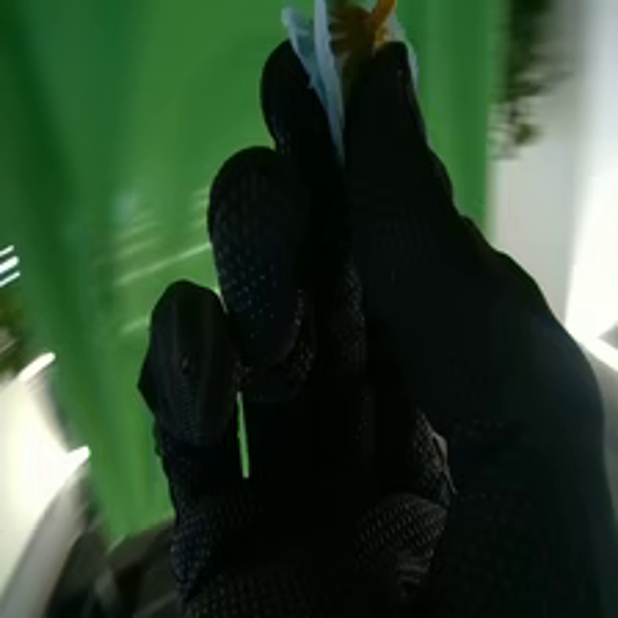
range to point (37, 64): 104.9 centimeters
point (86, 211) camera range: 115.6 centimeters
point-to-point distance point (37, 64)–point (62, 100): 8.6 centimeters
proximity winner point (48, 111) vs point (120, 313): point (48, 111)
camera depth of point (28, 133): 106.5 centimeters
